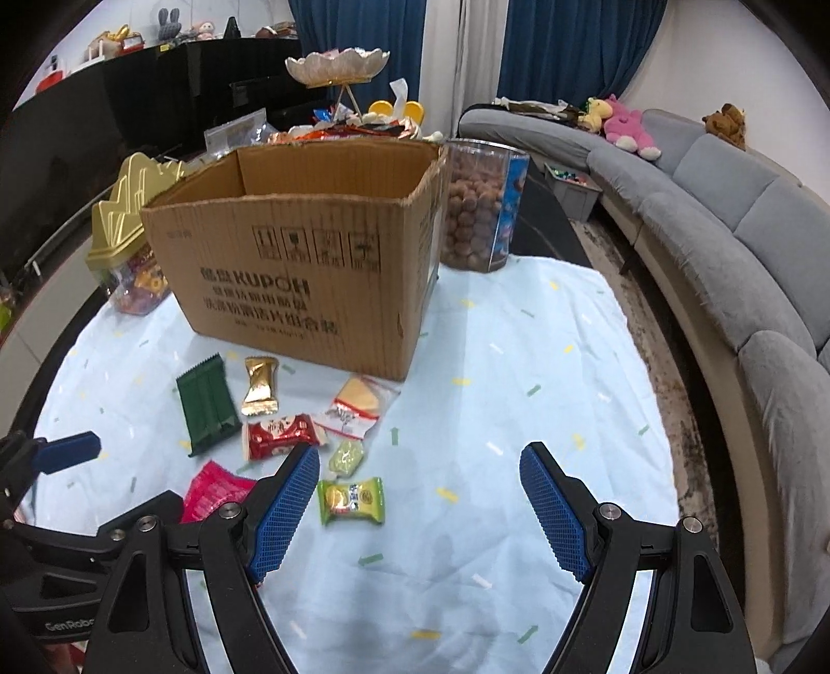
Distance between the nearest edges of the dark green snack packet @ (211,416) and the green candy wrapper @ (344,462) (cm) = 8
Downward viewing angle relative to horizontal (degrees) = 47
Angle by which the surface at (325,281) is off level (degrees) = 89
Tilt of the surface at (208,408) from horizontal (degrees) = 3
